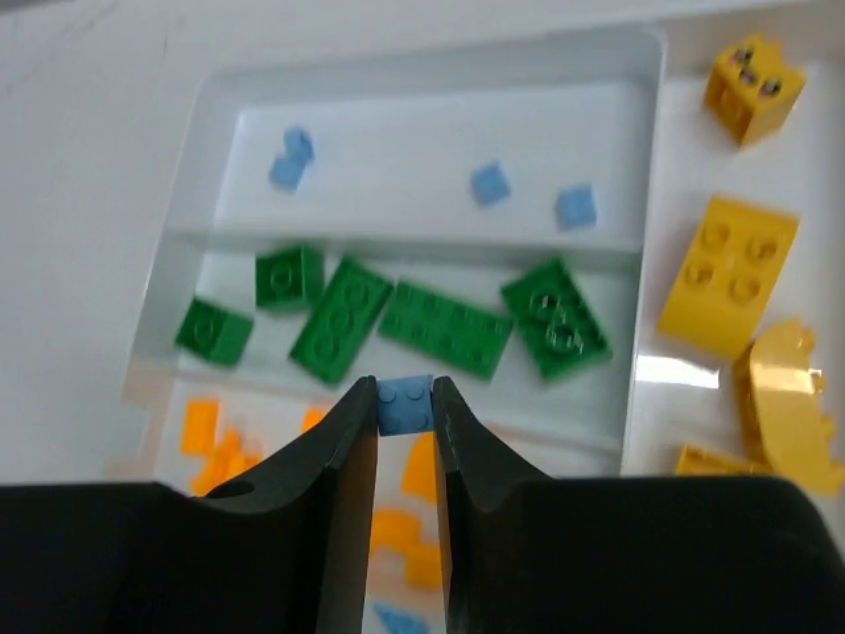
* **the tiny light blue plastic lego near (405, 412) depth (from camera) (metres):** 0.14
* **estimated depth of the stray light blue brick near (576, 208) (metres):** 0.25
